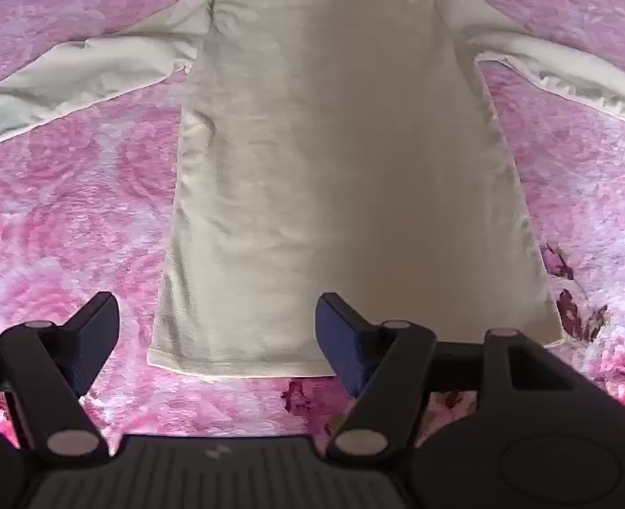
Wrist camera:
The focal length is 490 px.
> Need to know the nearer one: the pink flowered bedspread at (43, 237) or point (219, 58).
The pink flowered bedspread at (43, 237), by the look of it.
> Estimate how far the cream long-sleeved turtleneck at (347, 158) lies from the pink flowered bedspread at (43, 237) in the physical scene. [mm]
roughly 309 millimetres
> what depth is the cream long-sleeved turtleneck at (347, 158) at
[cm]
Approximately 46.9 centimetres.
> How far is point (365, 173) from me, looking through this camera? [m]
Roughly 0.464 metres from the viewpoint.
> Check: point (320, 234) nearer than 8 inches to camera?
No
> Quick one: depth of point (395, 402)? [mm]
Point (395, 402) sits about 77 millimetres away.
